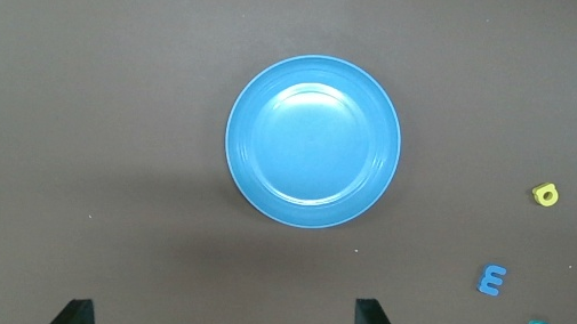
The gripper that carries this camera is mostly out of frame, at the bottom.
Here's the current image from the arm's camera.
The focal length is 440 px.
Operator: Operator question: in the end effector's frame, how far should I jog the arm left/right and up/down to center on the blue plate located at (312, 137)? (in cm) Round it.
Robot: Right 8 cm / up 4 cm.
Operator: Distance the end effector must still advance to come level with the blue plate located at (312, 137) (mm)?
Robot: 360 mm.
